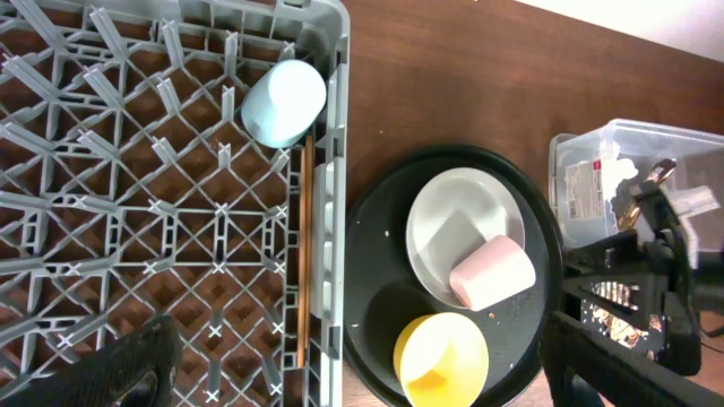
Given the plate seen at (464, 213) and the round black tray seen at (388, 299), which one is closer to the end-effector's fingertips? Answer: round black tray
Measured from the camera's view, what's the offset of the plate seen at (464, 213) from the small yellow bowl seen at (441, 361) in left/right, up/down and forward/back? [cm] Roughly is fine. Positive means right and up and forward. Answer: (4, 19, 4)
